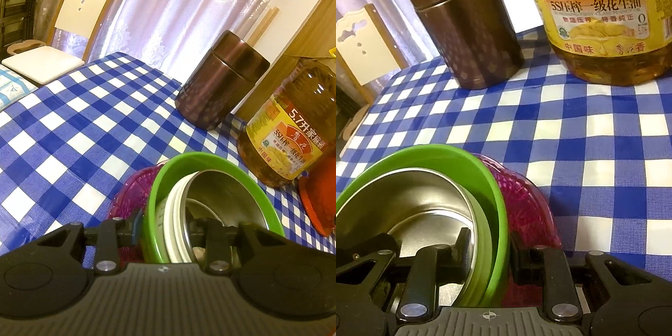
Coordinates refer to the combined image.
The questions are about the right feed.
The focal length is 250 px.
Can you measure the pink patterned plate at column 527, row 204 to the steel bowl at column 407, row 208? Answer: 7.9 cm.
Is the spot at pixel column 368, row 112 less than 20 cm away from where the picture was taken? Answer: No.
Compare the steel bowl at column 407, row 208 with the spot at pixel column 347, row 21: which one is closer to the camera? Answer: The steel bowl at column 407, row 208.
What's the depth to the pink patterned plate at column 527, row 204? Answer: 15.1 cm.
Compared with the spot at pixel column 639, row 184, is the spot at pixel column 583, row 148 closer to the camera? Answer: No.
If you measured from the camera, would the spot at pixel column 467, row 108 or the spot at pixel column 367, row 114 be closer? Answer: The spot at pixel column 467, row 108.
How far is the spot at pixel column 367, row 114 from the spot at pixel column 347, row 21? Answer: 94.5 cm.
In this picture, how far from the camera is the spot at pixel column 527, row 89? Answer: 31.3 cm.
